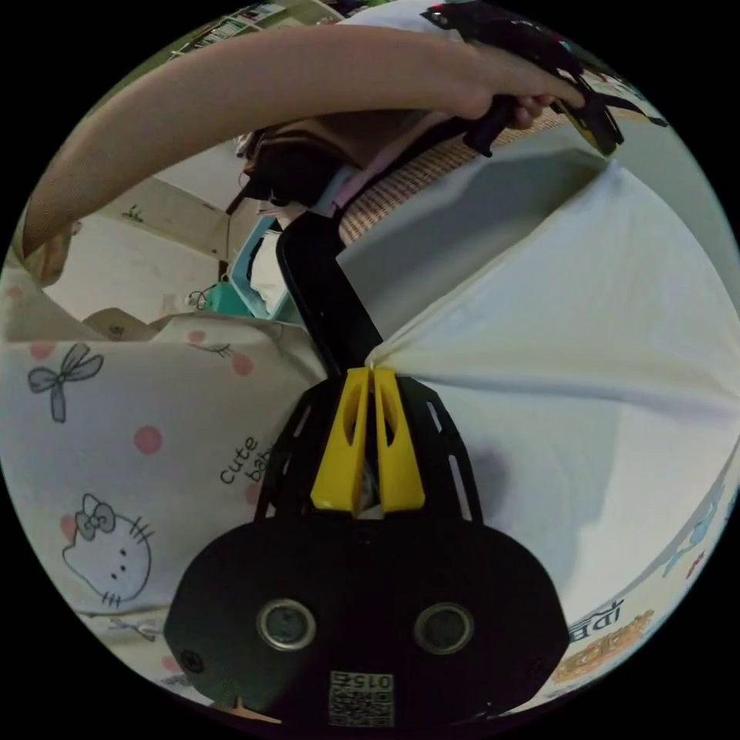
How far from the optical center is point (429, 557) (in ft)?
0.136

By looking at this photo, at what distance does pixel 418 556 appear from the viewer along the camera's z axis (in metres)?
0.042

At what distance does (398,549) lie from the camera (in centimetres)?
4.4

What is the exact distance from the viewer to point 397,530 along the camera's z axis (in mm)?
48

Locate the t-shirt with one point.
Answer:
[617, 324]
